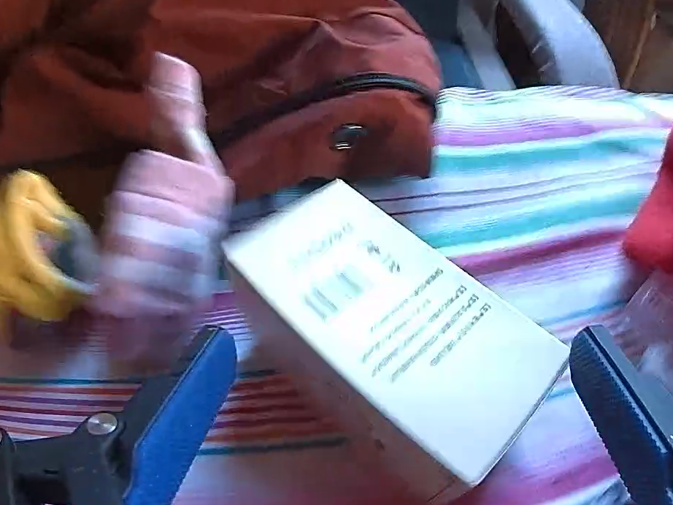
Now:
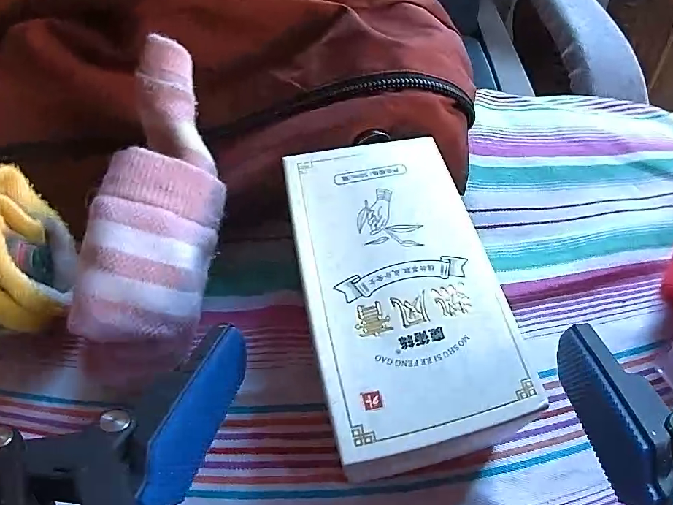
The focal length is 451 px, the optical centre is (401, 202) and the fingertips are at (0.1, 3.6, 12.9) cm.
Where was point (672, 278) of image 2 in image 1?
[632, 238]
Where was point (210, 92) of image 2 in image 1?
[211, 101]
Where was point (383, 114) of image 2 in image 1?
[354, 110]
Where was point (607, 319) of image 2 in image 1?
[573, 279]
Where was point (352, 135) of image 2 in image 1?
[328, 131]
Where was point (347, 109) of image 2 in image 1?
[323, 108]
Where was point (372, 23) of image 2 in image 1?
[343, 34]
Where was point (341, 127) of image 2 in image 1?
[319, 124]
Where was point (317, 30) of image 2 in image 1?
[295, 43]
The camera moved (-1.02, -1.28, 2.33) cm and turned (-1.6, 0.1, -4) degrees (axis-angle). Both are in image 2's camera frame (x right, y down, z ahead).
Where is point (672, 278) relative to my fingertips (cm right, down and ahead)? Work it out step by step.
Same point in image 1: (632, 238)
Lens distortion: too large to triangulate
Depth by eye ≈ 15.5 cm
Right of the camera ≈ 10.9 cm
Down from the camera ≈ 3.0 cm
Offset = (right, down, depth) − fingertips = (10.9, 3.0, 15.5) − (0.1, 3.6, 12.9) = (10.8, -0.6, 2.6) cm
Is that point where the fingertips would close? no
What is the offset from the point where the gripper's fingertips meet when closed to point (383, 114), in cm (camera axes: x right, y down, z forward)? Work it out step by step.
Same point in image 1: (354, 110)
Lens distortion: small
Without the rotation = (354, 110) rotated by (1.6, -0.1, 4) degrees = (360, 94)
Parallax in x = 360 − 383 = -23 px
Pixels from centre = 360 − 401 = -41 px
Depth = (focal length × move right − pixels from centre × move ahead) ÷ parallax = (451 × (-1.02) − (-41) × 2.33) ÷ (-23) = (-460.02 − (-95.53)) ÷ (-23) = -364.49 ÷ (-23) = 15.8 cm
Right of the camera = (x − centre x) × depth ÷ focal length = (383 − 401) × 15.8 ÷ 451 = -0.6 cm
Down from the camera = (y − centre y) × depth ÷ focal length = (114 − 202) × 15.8 ÷ 451 = -3.1 cm
Offset = (right, down, depth) − fingertips = (-0.6, -3.1, 15.8) − (0.1, 3.6, 12.9) = (-0.7, -6.7, 2.9) cm
Is that point where the fingertips would close? no
